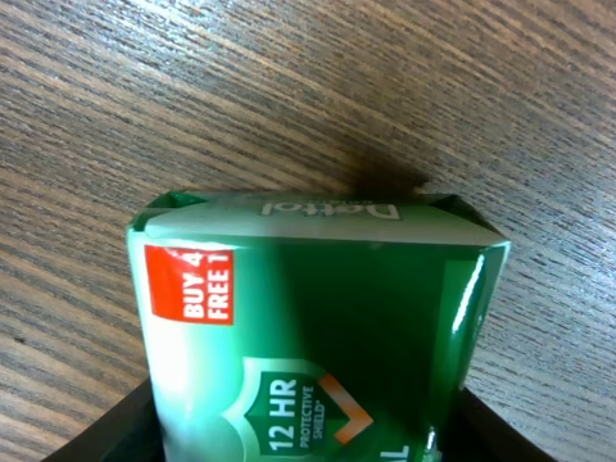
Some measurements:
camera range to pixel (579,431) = 10.9cm
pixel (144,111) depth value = 7.7cm
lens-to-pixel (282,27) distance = 7.3cm
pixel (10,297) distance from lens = 9.0cm
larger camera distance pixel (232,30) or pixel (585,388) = pixel (585,388)
